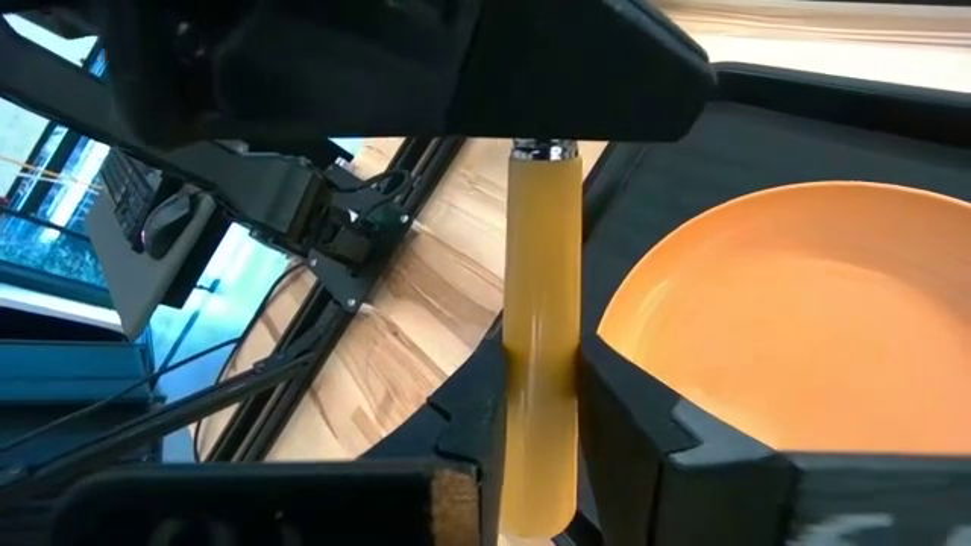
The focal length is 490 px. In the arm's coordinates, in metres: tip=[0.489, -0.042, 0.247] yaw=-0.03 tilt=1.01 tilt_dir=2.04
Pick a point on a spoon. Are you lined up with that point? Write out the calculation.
Spoon: pixel (542, 349)
Where the gripper would land if lowered straight down: (542, 357)
Offset right in the picture ≈ 0.006 m
Offset up in the picture ≈ -0.003 m
Picture right, in the arm's axes = (cos(yaw), sin(yaw)) = (cos(-0.03), sin(-0.03)) = (1.000, -0.030)
Picture up, in the arm's axes = (-sin(yaw), cos(yaw)) = (0.030, 1.000)
Move = offset right × picture right + offset up × picture up = 0.006 × (1.000, -0.030) + (-0.003) × (0.030, 1.000) = (0.006, -0.003) m
New position = tip + move = (0.489, -0.042) + (0.006, -0.003) = (0.495, -0.045) m
Length of the move = √(0.006² + (-0.003)²) = 0.007 m
Lined up (within 0.02 m)? 0.007 < 0.02, so yes
